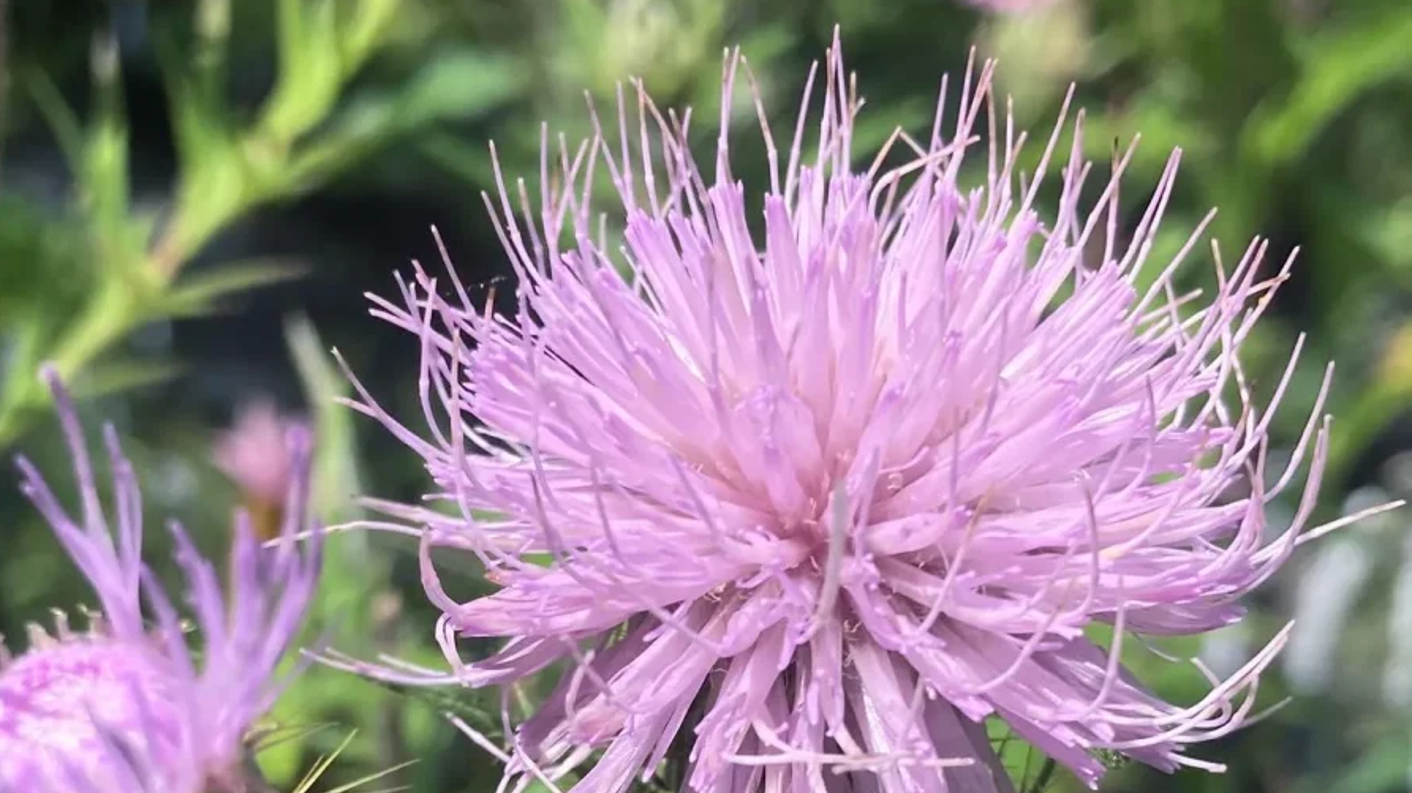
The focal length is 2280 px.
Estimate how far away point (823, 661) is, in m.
0.110
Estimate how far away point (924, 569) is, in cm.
11.4
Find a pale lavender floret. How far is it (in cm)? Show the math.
Pixel: (841, 499)
Edges: (400, 525), (1321, 466)
Size in the image = sqrt((1321 - 400)^2 + (525 - 466)^2) = 923 px
Physical size ≈ 4.6 cm
Distance from the camera = focal length * physical size / size in the image = 2280 * 4.6 / 923 = 11.4 cm
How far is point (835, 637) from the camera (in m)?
0.111
